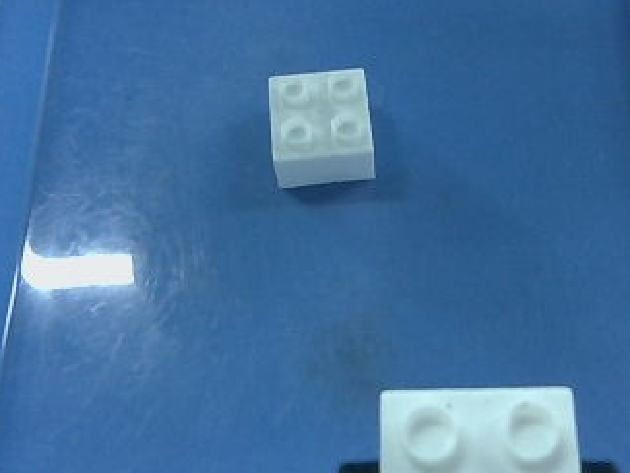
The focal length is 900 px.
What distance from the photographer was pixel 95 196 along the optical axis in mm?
308

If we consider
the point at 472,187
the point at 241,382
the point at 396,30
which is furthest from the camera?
the point at 396,30

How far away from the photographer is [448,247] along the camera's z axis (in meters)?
0.29

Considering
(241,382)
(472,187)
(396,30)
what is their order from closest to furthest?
(241,382) → (472,187) → (396,30)

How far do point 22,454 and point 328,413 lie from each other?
89 mm

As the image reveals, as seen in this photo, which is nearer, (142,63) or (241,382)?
(241,382)

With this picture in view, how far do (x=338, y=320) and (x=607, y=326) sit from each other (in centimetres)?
8.5

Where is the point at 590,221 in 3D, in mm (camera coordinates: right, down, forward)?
(91, -5, 290)

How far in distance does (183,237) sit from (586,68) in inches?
6.06

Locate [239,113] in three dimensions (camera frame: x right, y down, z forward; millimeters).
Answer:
(-26, -43, 317)

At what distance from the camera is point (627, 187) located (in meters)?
0.29

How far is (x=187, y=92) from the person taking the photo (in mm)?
322

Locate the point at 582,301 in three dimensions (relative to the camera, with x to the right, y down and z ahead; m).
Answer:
(0.085, 0.021, 0.279)

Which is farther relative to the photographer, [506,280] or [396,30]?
[396,30]

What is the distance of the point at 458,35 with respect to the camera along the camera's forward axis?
324mm

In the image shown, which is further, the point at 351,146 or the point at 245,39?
the point at 245,39

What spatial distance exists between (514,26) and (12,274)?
0.19 m

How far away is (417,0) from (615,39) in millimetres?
75

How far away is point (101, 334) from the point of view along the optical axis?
0.944ft

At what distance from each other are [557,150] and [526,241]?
1.45 inches

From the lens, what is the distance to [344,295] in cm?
28.6

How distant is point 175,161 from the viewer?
311 mm

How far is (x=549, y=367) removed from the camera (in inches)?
10.70
